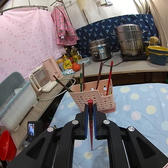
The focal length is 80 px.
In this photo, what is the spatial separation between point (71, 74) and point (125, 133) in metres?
0.769

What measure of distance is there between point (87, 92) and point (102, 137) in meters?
0.246

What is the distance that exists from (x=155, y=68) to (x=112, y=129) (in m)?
0.661

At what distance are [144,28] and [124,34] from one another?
0.469 metres

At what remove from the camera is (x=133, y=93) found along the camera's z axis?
1.234ft

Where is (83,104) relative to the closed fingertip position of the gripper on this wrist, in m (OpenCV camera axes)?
(-0.017, 0.054, 0.233)

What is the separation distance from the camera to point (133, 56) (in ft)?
2.090

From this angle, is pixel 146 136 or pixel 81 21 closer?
pixel 146 136

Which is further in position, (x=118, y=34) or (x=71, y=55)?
(x=71, y=55)

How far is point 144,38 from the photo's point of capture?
669 mm

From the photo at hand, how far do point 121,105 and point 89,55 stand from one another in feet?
3.584

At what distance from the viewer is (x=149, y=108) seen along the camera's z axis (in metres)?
0.256

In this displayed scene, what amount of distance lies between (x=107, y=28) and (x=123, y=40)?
0.428m

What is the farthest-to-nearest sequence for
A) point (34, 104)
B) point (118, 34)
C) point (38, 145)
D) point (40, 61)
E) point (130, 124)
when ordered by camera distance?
point (40, 61), point (118, 34), point (34, 104), point (130, 124), point (38, 145)

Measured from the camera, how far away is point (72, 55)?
1070 millimetres

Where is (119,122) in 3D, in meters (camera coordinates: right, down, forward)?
(0.144, 0.158, 0.281)

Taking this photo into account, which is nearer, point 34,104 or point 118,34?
point 34,104

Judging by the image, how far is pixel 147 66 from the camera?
495 mm

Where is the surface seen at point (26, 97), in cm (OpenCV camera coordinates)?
(-40.3, 9.2, 45.3)

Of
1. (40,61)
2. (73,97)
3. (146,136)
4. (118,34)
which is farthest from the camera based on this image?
(40,61)

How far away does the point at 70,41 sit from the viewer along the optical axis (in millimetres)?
1094

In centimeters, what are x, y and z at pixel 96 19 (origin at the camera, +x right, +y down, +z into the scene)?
(16.4, -97.6, 89.8)

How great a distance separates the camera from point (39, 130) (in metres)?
0.199

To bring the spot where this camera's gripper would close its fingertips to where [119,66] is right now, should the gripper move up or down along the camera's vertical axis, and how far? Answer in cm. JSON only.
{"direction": "up", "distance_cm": 19.2}

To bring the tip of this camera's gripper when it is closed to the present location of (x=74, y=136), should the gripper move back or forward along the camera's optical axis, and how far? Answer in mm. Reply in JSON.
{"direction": "back", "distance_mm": 66}

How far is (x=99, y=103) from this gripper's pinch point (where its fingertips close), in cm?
21.1

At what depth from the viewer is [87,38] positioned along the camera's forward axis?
1053mm
